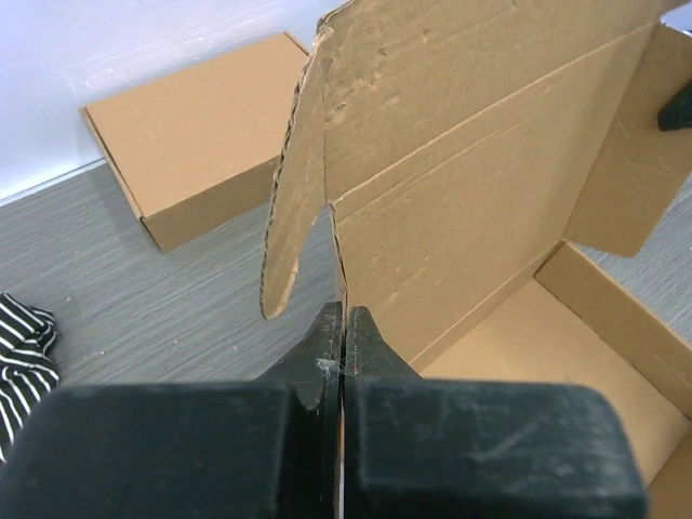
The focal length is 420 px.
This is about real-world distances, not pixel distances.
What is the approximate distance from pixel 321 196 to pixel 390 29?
0.05 metres

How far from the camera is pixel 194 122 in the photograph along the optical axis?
1.473 ft

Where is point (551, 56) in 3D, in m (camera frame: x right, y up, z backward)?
(0.090, 0.089, -0.182)

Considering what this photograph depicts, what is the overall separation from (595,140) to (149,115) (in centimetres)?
42.3

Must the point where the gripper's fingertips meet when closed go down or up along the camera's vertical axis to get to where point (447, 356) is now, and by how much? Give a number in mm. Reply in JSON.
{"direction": "down", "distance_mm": 67}

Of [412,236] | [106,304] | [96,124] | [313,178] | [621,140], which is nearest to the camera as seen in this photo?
[313,178]

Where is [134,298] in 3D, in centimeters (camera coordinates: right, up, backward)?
(-20.6, -3.7, -41.1)

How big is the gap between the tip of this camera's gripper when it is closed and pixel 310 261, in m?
0.29

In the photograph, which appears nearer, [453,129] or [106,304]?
[453,129]

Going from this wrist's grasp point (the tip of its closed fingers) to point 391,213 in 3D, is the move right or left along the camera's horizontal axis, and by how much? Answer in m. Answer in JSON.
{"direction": "right", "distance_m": 0.020}

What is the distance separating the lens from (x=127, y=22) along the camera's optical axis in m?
0.43

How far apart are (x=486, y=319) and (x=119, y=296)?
35.3 centimetres

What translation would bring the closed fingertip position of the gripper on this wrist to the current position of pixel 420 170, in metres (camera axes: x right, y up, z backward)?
(0.030, 0.052, -0.012)

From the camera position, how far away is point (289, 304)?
1.348 feet

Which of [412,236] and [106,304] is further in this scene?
[106,304]

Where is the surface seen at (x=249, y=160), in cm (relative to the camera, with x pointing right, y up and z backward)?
(-9.7, 10.1, -42.4)

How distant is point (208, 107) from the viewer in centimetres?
46.0

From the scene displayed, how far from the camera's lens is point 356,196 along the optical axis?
14.1cm

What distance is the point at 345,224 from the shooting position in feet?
0.48

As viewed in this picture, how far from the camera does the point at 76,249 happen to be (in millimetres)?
438

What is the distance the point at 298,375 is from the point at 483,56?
0.13 m

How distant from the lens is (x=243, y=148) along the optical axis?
0.43 m

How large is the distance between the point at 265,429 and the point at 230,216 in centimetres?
44.3

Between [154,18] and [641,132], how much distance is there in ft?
1.53

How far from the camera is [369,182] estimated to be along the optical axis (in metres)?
0.14

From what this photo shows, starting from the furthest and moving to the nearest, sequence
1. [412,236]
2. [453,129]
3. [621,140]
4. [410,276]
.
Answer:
[621,140], [410,276], [412,236], [453,129]

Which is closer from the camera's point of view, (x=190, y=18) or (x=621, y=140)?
(x=621, y=140)
